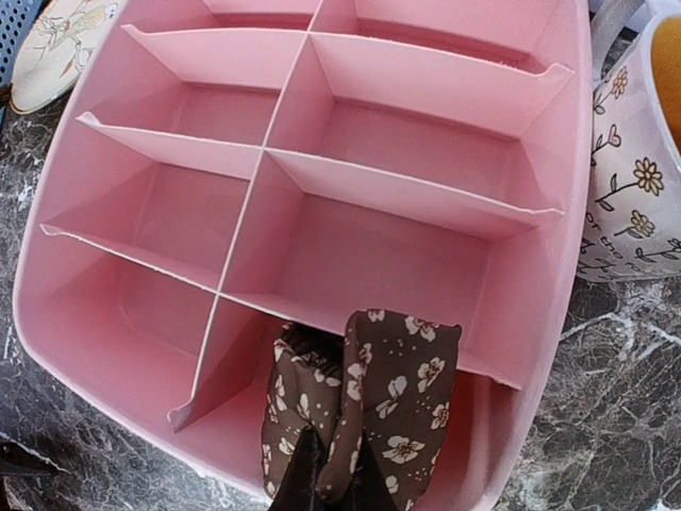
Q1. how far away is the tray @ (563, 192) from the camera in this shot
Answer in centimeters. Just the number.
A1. 10.5

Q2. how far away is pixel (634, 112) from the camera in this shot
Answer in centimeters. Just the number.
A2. 7.3

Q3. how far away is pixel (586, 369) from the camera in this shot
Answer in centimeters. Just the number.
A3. 16.3

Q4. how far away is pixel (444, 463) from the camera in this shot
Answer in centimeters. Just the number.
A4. 12.2

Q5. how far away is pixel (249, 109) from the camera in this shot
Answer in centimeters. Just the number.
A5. 21.1

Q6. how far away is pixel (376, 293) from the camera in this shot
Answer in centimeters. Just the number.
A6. 18.6

